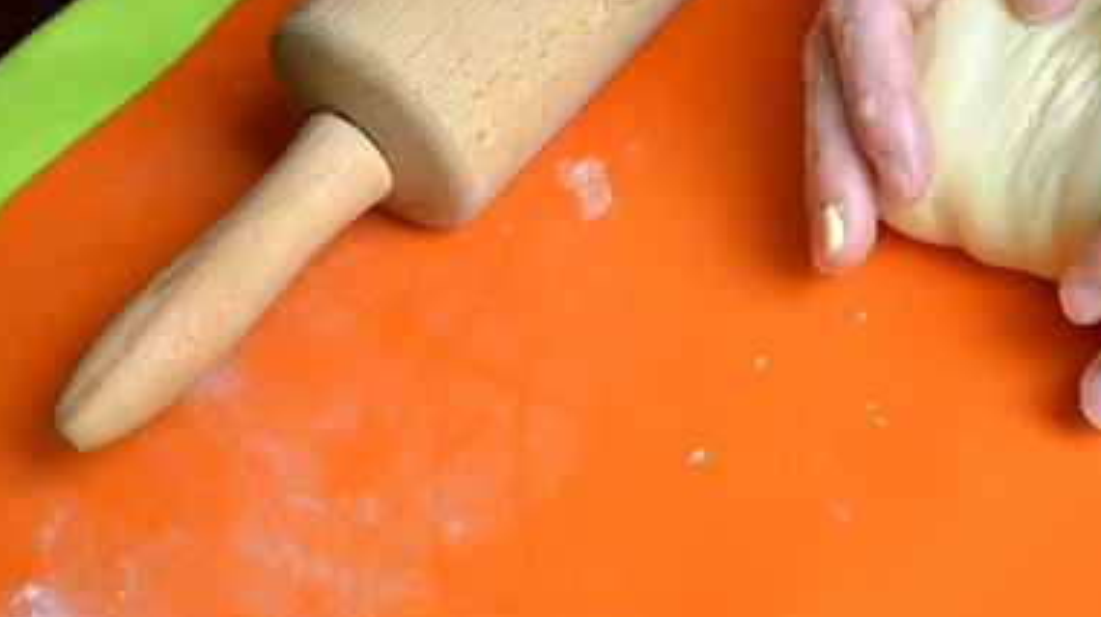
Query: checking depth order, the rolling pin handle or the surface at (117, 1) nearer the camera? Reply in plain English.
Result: The rolling pin handle, I think.
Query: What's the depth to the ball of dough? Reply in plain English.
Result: It's roughly 58.8 cm from the lens.
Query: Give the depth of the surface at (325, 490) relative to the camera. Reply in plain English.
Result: It's 59.8 cm away.
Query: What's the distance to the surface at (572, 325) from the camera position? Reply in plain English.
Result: 62.2 cm, roughly.
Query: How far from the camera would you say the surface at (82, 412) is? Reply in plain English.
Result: Maybe 56.6 cm.
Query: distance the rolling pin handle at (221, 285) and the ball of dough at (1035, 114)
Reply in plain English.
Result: Roughly 18.9 cm in a straight line.
